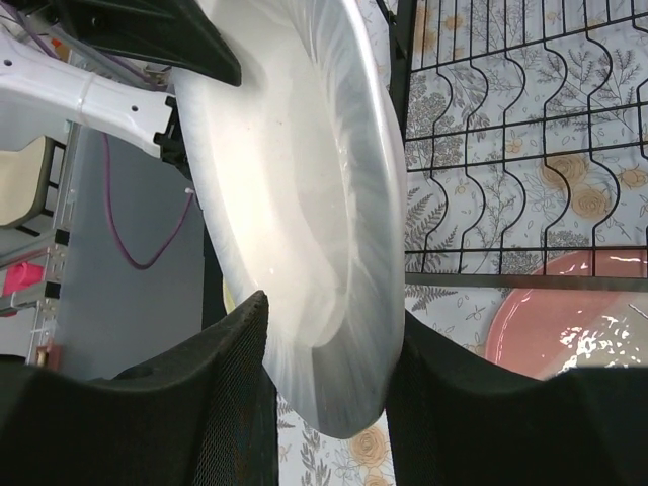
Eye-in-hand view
[request] If the gripper were to line up with the white deep plate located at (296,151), would it shift left or right?
(A) right
(B) left
[reply] (B) left
[request] how far forward along the gripper's pointing direction is the white deep plate relative to the finger tips
(A) 7.6cm
(B) 16.6cm
[reply] (A) 7.6cm
